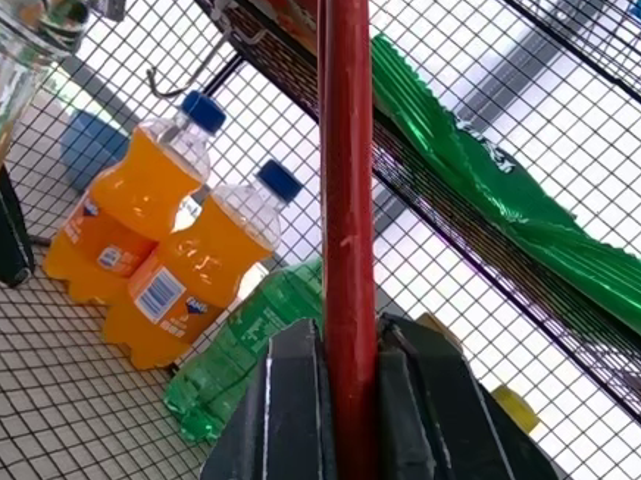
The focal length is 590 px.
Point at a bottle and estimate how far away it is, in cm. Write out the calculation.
Position in the image: (127, 210)
Edges: (68, 284), (215, 103)
Size in pixels = √((215 - 68)² + (284 - 103)²) = 233 px
Physical size ≈ 15.0 cm
Distance = focal length · physical size / size in pixels = 590 · 15.0 / 233 = 38.0 cm
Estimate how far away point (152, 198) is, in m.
0.363
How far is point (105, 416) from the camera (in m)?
0.312
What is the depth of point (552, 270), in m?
0.173
